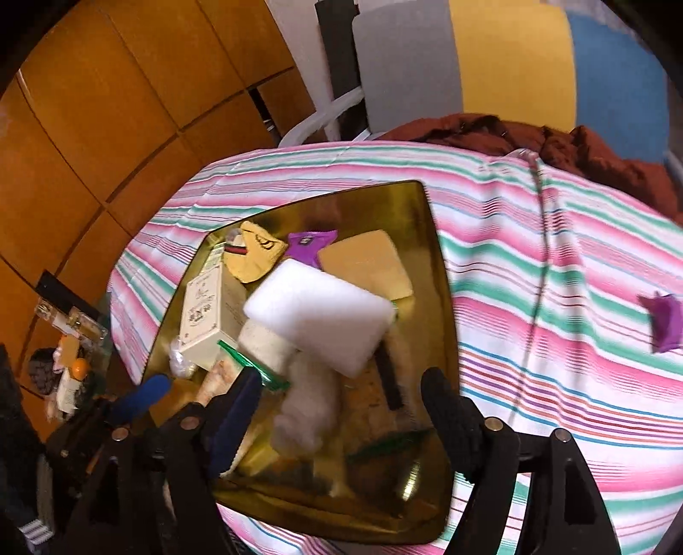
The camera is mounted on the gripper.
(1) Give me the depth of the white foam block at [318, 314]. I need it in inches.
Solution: 6.8
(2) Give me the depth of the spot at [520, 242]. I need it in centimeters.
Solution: 20.6
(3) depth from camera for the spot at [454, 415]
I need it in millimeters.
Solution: 76
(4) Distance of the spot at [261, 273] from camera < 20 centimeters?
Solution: No.
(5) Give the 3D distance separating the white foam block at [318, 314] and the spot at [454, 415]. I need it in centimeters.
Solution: 11.4
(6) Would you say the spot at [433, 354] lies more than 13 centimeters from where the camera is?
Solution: Yes.
